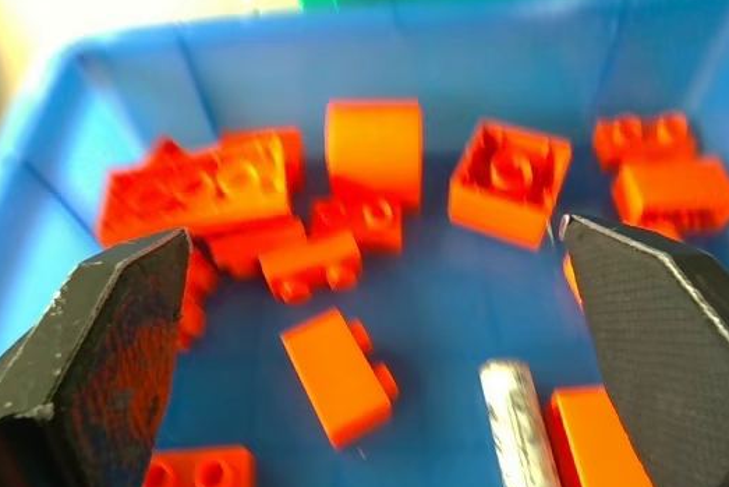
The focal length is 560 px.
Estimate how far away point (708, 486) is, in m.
0.064
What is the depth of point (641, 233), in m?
0.083
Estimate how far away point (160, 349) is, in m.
0.082
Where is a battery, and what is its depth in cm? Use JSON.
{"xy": [524, 445], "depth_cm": 14.2}
